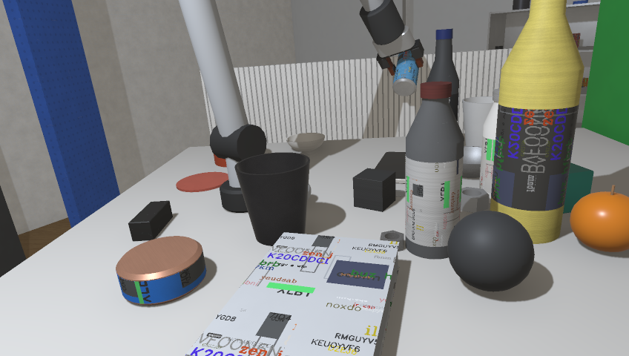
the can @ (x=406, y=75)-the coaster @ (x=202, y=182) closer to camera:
coaster
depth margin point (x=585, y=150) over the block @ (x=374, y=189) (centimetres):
19.7
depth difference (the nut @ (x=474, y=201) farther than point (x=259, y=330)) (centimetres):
22.4
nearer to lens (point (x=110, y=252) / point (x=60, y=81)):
point (x=110, y=252)
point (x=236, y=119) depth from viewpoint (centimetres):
54.8
